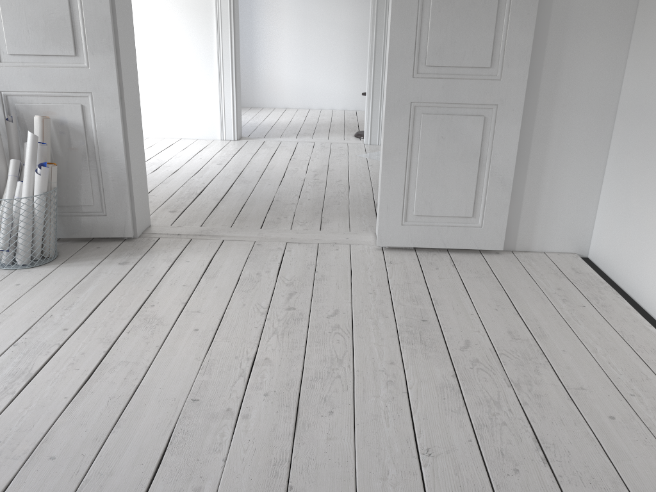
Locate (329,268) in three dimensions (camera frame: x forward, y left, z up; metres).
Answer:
(2.76, -0.01, -0.12)

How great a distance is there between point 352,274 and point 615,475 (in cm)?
144

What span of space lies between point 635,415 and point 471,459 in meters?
0.59

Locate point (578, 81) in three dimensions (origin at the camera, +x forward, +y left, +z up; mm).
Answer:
(2751, -1211, 786)

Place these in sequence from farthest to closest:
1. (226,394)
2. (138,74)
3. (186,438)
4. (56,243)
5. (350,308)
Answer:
(138,74)
(56,243)
(350,308)
(226,394)
(186,438)

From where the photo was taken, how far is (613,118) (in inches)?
110

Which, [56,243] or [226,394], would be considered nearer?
[226,394]

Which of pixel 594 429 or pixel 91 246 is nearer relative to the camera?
pixel 594 429

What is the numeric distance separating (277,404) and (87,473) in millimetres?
549

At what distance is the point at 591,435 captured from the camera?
5.40 feet

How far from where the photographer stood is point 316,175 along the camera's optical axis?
4.57 meters

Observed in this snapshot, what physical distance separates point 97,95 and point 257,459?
203 centimetres

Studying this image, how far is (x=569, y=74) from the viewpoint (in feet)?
8.99

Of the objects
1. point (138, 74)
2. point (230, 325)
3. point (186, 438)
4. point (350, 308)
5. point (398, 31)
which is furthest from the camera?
point (138, 74)

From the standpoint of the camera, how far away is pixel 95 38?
8.80ft

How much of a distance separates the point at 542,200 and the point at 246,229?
5.33ft

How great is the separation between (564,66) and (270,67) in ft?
20.3

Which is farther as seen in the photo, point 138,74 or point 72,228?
point 138,74

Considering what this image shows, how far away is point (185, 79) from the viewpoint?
18.8 ft

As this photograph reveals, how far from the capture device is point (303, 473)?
1.47 metres

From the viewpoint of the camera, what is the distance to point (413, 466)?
4.94 ft

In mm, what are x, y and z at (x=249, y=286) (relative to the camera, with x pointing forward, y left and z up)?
(2545, 352, -191)

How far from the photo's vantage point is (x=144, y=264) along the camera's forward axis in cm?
275
